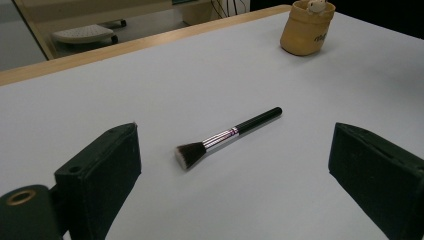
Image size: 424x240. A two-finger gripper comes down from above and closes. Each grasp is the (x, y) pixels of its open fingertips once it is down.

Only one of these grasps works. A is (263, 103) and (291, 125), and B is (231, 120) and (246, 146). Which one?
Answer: B

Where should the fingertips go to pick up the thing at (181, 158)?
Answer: [[227, 126], [243, 143]]

